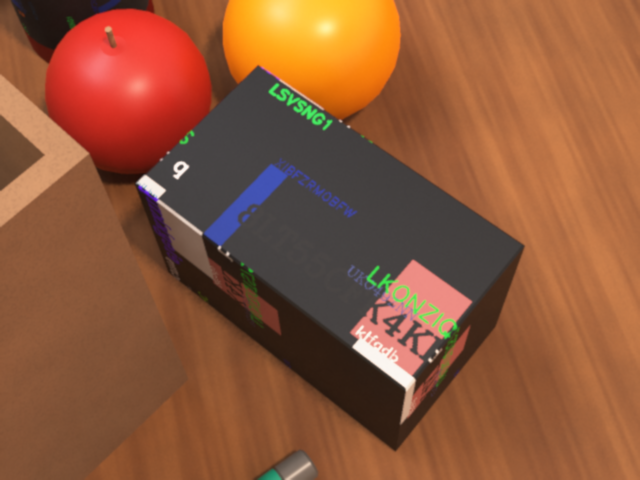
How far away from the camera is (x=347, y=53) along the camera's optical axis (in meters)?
0.392

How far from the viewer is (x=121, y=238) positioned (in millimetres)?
280

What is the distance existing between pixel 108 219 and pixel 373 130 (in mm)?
197

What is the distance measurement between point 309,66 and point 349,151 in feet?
0.187

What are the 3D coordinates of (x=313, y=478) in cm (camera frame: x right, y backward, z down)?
(-0.2, -36.8, 8.8)

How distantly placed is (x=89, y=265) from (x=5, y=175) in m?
0.059

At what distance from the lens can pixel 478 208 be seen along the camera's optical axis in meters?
0.424

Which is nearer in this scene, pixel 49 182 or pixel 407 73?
pixel 49 182

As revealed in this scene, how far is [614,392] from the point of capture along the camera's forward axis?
38.7 centimetres

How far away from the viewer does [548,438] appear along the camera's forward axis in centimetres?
37.9

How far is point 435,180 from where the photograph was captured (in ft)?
1.413

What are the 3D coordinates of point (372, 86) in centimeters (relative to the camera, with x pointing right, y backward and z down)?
(2.2, -40.9, -6.3)

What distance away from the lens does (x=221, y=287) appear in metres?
0.372

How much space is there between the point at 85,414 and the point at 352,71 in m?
0.167

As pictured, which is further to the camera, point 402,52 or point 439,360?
point 402,52

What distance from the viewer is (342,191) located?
0.343 metres

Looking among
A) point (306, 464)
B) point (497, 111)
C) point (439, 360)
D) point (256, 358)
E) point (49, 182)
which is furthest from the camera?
point (497, 111)
